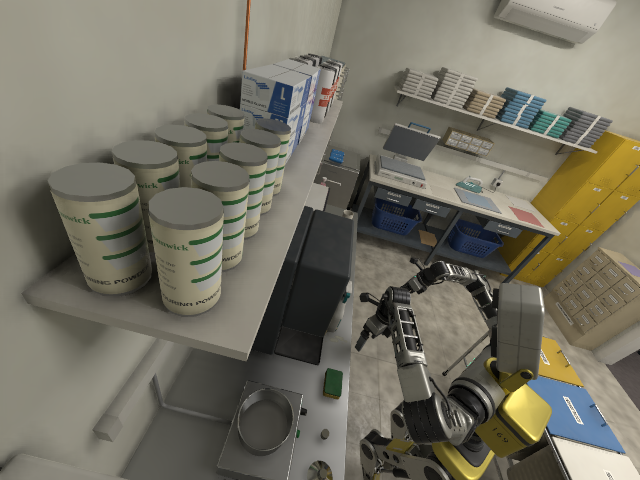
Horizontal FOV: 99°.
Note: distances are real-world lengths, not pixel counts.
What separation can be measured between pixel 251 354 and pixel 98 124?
92.9cm

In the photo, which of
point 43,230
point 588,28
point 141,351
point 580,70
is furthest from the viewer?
point 580,70

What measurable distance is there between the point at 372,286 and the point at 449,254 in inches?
45.16

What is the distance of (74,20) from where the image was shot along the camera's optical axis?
304 mm

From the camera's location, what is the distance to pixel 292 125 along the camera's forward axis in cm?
73.1

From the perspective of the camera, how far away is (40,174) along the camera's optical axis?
0.314 m

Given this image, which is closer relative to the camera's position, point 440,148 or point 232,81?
point 232,81

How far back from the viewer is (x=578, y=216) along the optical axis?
117.05 inches

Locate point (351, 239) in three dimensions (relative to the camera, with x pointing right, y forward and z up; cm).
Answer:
(10.7, 93.3, 0.2)

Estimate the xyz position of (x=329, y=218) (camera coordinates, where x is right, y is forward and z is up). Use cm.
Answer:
(3.4, 99.9, 7.8)

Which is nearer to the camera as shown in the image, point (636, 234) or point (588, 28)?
point (588, 28)

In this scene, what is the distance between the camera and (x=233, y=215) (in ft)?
1.211

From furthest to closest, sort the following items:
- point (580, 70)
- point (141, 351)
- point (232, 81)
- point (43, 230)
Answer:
point (580, 70)
point (232, 81)
point (141, 351)
point (43, 230)

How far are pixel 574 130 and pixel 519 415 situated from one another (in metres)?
3.040

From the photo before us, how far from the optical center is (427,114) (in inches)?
118.10

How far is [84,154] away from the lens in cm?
36.2

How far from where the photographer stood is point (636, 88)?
2629mm

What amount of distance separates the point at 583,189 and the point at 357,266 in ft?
7.930

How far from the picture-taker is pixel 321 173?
115.24 inches

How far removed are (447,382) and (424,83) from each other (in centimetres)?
263.2

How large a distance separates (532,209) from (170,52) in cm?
382.7

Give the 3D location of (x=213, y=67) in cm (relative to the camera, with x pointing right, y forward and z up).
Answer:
(-24.1, 62.2, 39.0)

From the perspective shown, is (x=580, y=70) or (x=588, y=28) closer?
(x=588, y=28)
